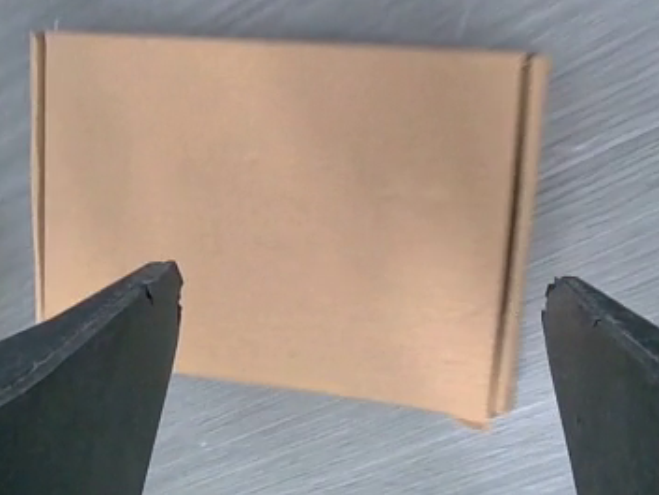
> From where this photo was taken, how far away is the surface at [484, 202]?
I'd estimate 25.1 centimetres.
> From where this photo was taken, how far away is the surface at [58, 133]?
I'd estimate 30.0 centimetres.
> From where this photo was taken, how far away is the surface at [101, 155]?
I'd estimate 29.5 centimetres.
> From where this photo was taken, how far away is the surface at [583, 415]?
I'd estimate 12.4 centimetres.
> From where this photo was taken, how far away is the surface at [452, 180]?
I'd estimate 25.3 centimetres.
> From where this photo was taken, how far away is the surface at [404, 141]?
I'd estimate 25.6 centimetres.
